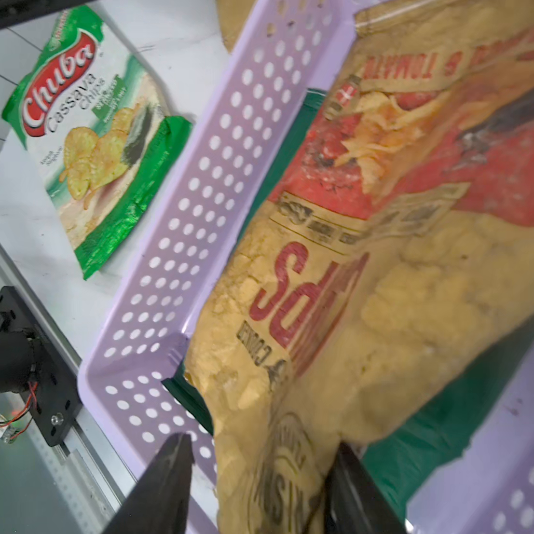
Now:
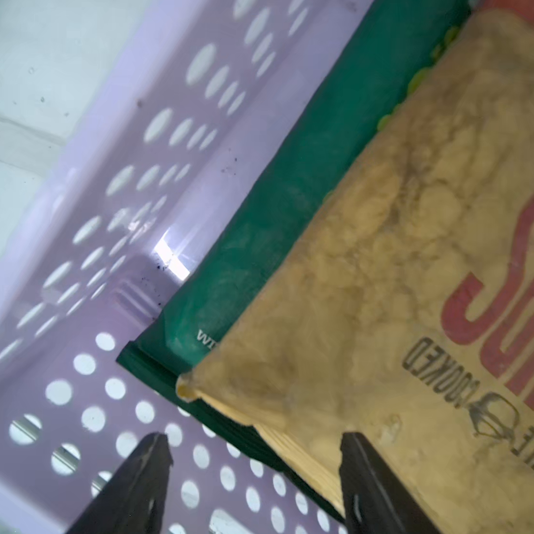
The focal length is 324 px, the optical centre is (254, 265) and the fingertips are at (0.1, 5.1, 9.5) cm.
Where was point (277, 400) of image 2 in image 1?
[201, 375]
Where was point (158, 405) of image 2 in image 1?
[173, 406]
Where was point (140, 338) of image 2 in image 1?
[174, 375]
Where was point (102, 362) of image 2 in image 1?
[151, 381]
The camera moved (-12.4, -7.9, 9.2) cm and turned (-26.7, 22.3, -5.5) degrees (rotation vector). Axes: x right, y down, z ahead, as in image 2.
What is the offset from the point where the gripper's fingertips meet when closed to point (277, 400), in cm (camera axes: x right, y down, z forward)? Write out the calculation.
In image 1: (201, 375)
Lens distortion: small
With the camera's turn undone = (201, 375) rotated by (26.7, -22.3, 5.5) degrees = (54, 210)
Disparity in x = 54 - 277 = -223 px
Pixels from centre = 54 - 254 = -200 px
Depth = (focal length * move right - pixels from centre * move ahead) / disparity = (324 * (-12.4) - (-200) * 9.2) / (-223) = (-4017.6 - (-1840)) / (-223) = -2177.6 / (-223) = 9.8 cm
Right of the camera ≈ 0.7 cm
Down from the camera ≈ 3.8 cm
Offset = (right, down, depth) - fingertips = (0.7, 3.8, 9.8) - (0.1, 5.1, 9.5) = (0.6, -1.3, 0.3) cm
If I closed now, would that point be between the fingertips? maybe
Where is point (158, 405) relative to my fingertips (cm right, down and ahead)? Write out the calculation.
In image 1: (173, 406)
Lens distortion: small
With the camera's turn undone = (173, 406) rotated by (26.7, -22.3, 5.5) degrees = (21, 241)
Disparity in y = 241 - 405 = -164 px
Pixels from centre = 241 - 265 = -24 px
Depth = (focal length * move down - pixels from centre * move ahead) / disparity = (324 * (-7.9) - (-24) * 9.2) / (-164) = (-2559.6 - (-220.8)) / (-164) = -2338.8 / (-164) = 14.3 cm
Right of the camera ≈ -4.2 cm
Down from the camera ≈ 5.8 cm
Offset = (right, down, depth) - fingertips = (-4.2, 5.8, 14.3) - (0.1, 5.1, 9.5) = (-4.3, 0.7, 4.8) cm
If I closed now, would that point be between the fingertips? no
